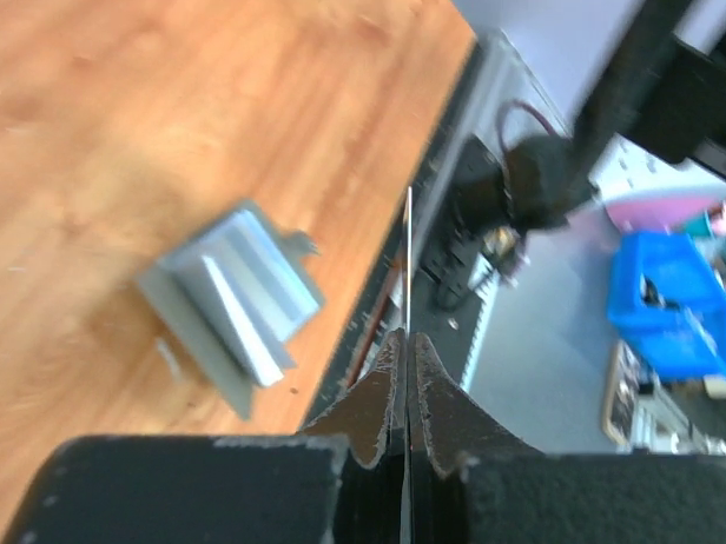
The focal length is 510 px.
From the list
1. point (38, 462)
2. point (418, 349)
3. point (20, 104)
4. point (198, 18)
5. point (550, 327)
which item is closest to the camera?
point (418, 349)

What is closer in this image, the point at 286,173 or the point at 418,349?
the point at 418,349

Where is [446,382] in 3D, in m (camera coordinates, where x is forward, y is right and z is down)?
(0.101, 0.017, 0.022)

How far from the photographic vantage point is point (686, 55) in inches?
8.04

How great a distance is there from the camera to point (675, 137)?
224 millimetres

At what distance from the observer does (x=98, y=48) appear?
0.357 m

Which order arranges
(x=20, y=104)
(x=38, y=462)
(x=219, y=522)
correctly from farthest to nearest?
(x=20, y=104), (x=38, y=462), (x=219, y=522)

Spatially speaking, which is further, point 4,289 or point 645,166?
point 645,166

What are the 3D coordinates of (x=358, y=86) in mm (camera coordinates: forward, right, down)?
(505, -3, -182)

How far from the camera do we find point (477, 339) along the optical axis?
0.543 m

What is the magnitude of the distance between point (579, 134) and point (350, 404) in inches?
7.67

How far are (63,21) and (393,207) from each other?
0.289m

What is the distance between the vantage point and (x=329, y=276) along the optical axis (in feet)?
1.440

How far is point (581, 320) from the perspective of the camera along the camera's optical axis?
2.304 feet

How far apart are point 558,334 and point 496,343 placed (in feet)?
0.458

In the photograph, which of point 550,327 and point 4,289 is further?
point 550,327

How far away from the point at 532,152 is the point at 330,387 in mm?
276

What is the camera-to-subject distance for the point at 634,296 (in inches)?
28.14

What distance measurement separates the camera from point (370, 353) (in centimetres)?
45.6

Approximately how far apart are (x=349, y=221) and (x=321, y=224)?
3.1cm

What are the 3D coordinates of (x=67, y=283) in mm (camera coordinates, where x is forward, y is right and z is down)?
(318, -174, 7)

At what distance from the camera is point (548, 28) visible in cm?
67.9

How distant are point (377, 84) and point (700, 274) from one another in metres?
0.628
